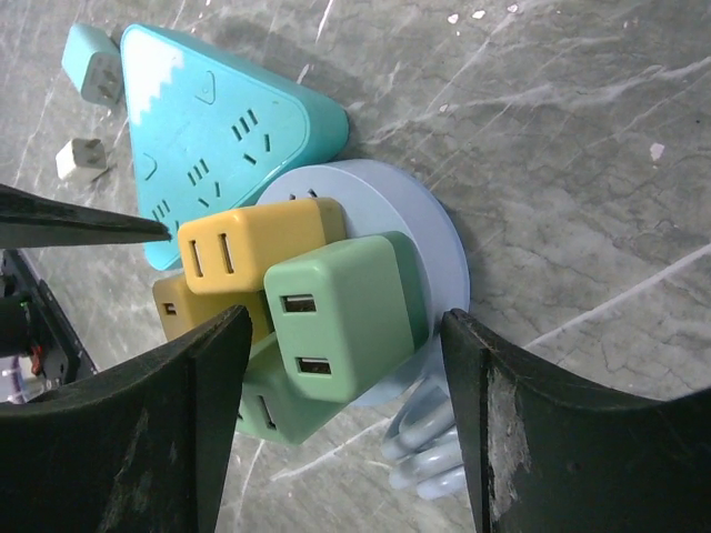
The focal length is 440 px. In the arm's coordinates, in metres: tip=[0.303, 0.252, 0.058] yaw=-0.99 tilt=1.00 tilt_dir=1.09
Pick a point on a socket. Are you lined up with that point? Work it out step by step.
Socket: at (218, 124)
Spot straight below the gripper: (354, 312)
Error right in the image ≈ -0.094 m
Error up in the image ≈ 0.079 m
Image right, in the arm's axes = (cos(yaw), sin(yaw)) = (cos(-0.99), sin(-0.99)) = (0.549, -0.836)
Image up, in the arm's axes = (-sin(yaw), cos(yaw)) = (0.836, 0.549)
Move = error right × image right + error up × image up = -0.094 × (0.549, -0.836) + 0.079 × (0.836, 0.549) = (0.014, 0.122) m
New position = tip + move = (0.303, 0.252) + (0.014, 0.122) = (0.317, 0.374) m
Length of the move = √(0.014² + 0.122²) = 0.123 m
Lined up (within 0.02 m)? 0.123 ≥ 0.02, so no
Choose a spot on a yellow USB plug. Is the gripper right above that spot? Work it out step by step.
Yellow USB plug: at (183, 310)
Spot straight below the gripper: (354, 312)
Error right in the image ≈ -0.053 m
Error up in the image ≈ -0.001 m
Image right, in the arm's axes = (cos(yaw), sin(yaw)) = (cos(-0.99), sin(-0.99)) = (0.549, -0.836)
Image up, in the arm's axes = (-sin(yaw), cos(yaw)) = (0.836, 0.549)
Move = error right × image right + error up × image up = -0.053 × (0.549, -0.836) + (-0.001) × (0.836, 0.549) = (-0.030, 0.044) m
New position = tip + move = (0.303, 0.252) + (-0.030, 0.044) = (0.273, 0.296) m
Length of the move = √((-0.030)² + 0.044²) = 0.053 m
Lined up (within 0.02 m)? 0.053 ≥ 0.02, so no
